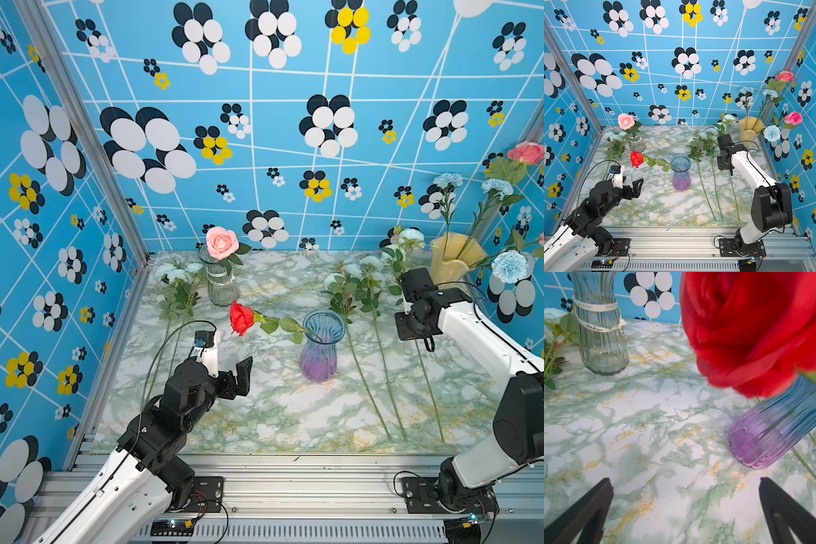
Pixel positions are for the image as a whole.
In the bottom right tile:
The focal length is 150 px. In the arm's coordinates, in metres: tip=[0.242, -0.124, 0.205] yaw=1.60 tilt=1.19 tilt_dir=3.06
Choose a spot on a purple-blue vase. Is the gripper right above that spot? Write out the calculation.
Purple-blue vase: pixel (764, 434)
Going straight down, the gripper lands at: (651, 517)
Offset right in the image ≈ 0.174 m
Offset up in the image ≈ 0.107 m
Image right, in the arm's axes = (cos(yaw), sin(yaw)) = (cos(1.60), sin(1.60)) = (-0.029, 1.000)
Image up, in the arm's axes = (-sin(yaw), cos(yaw)) = (-1.000, -0.029)
Move = offset right × image right + offset up × image up = 0.174 × (-0.029, 1.000) + 0.107 × (-1.000, -0.029) = (-0.112, 0.171) m
Target = tip + move = (0.242, -0.124) + (-0.112, 0.171) = (0.130, 0.047) m
Length of the move = √((-0.112)² + 0.171²) = 0.204 m
Lined up (within 0.02 m)? 0.204 ≥ 0.02, so no
